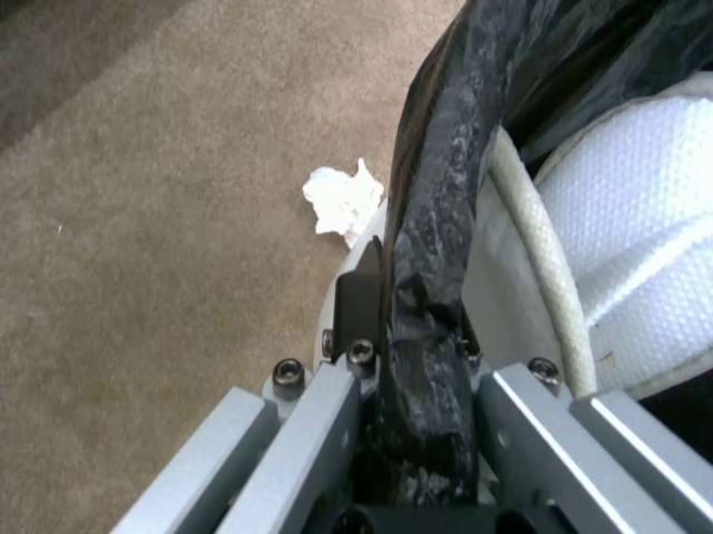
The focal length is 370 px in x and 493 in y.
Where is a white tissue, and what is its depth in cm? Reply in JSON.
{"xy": [345, 201], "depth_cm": 44.9}
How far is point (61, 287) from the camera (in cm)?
37.4
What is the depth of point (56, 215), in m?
0.39
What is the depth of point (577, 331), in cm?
12.0
